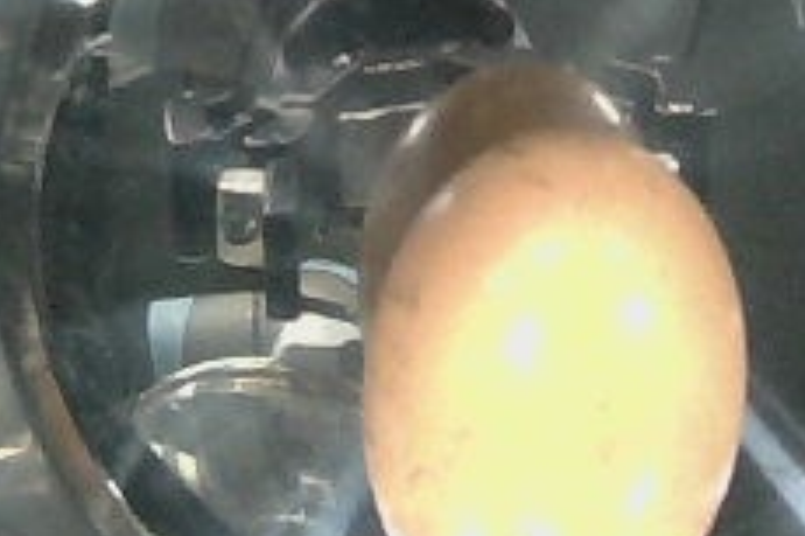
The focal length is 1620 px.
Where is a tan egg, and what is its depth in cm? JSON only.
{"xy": [554, 334], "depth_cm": 15.3}
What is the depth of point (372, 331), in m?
0.164
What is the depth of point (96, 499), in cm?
22.2
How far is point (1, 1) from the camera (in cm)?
20.3
